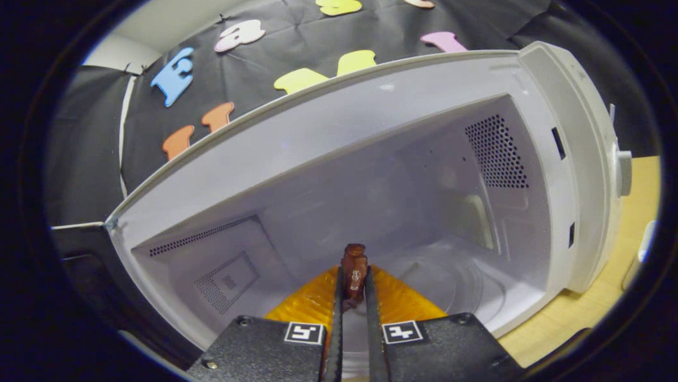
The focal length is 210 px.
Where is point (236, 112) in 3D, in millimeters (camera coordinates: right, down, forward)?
(-306, -261, 515)

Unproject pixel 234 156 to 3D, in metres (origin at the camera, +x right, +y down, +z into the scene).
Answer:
(-0.041, -0.015, 0.073)

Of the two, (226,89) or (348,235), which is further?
(226,89)

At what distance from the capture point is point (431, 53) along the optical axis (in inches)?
19.38

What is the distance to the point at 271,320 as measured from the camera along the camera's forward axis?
0.07 m

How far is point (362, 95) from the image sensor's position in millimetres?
70

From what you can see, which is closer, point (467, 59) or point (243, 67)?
point (467, 59)

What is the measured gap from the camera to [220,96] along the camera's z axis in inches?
20.18

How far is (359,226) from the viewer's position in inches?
11.55

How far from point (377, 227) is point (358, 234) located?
0.099ft

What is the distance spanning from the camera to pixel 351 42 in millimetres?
534

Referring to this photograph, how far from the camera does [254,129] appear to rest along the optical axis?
0.237 feet

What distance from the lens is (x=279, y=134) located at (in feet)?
0.24

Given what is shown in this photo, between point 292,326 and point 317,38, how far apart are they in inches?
32.66

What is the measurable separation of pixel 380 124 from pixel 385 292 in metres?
0.10

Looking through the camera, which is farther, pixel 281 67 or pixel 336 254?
pixel 281 67

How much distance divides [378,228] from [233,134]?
0.26 meters

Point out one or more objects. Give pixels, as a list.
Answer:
- microwave oven (382, 207)
